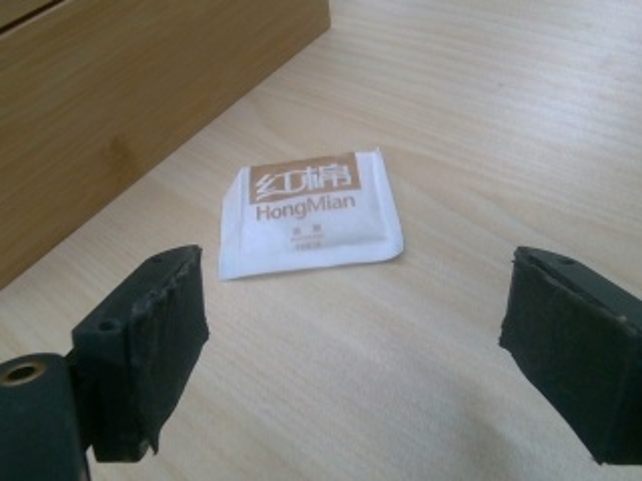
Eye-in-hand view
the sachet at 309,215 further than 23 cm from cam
no
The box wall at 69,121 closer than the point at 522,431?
no
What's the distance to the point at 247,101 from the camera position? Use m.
Depth: 0.222 m.
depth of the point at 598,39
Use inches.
Roughly 8.6 in from the viewpoint.
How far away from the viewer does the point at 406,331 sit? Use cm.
The depth is 14.1 cm.
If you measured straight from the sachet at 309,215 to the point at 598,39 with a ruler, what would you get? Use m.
0.179 m or so.
